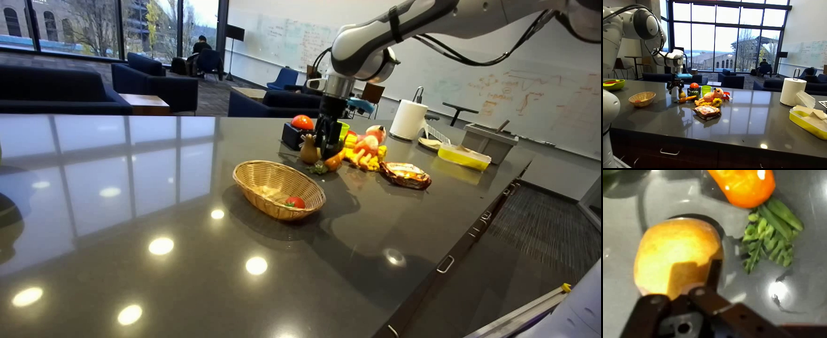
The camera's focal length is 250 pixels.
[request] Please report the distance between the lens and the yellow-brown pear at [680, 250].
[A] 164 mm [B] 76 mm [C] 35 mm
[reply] [A]
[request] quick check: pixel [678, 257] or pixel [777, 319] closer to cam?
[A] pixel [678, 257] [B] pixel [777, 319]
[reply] [A]
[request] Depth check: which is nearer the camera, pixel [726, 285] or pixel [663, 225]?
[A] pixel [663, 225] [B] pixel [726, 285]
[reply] [A]
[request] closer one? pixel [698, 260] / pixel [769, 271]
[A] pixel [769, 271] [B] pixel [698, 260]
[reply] [B]
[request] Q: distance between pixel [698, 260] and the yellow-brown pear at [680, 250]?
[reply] 13 mm
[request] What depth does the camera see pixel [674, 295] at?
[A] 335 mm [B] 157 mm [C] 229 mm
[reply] [B]
